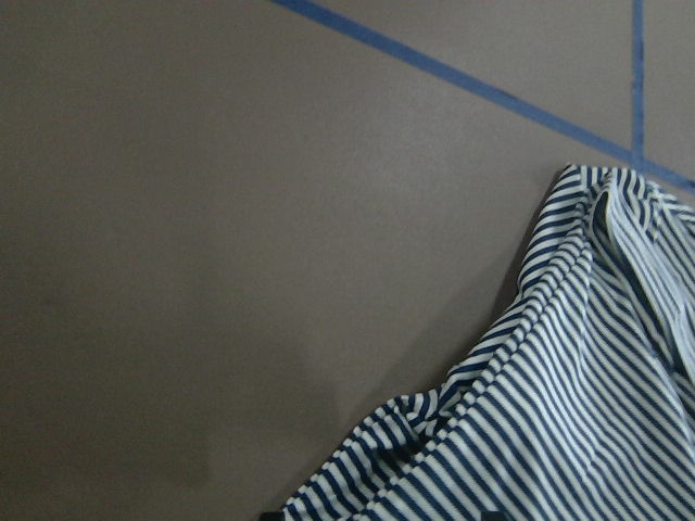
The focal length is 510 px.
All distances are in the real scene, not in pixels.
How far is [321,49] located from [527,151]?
12.4 centimetres

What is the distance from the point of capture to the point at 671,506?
255 mm

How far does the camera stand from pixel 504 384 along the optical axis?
0.731 ft

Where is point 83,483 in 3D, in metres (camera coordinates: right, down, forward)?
(-0.092, 0.076, 0.174)

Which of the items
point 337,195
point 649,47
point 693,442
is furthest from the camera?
point 649,47

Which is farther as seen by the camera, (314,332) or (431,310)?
(431,310)

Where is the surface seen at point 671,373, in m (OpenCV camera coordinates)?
(0.177, 0.061, 0.275)

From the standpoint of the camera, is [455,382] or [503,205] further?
[503,205]

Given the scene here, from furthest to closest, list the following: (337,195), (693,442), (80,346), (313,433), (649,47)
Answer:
(649,47) > (693,442) > (337,195) > (313,433) > (80,346)

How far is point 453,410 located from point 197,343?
113 millimetres

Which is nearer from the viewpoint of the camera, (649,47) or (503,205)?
(503,205)

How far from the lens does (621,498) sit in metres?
0.248

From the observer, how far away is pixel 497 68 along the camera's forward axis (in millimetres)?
280

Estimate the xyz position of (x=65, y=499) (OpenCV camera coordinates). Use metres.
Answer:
(-0.096, 0.081, 0.171)

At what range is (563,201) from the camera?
0.898 ft

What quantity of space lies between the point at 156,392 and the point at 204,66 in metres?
0.138

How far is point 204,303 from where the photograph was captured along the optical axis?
0.200 m

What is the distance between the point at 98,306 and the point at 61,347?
0.73 inches

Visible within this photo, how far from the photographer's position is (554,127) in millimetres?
288

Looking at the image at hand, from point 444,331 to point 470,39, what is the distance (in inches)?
6.37

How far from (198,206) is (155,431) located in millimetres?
88

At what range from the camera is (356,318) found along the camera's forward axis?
0.223 metres

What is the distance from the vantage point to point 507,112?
10.98 inches
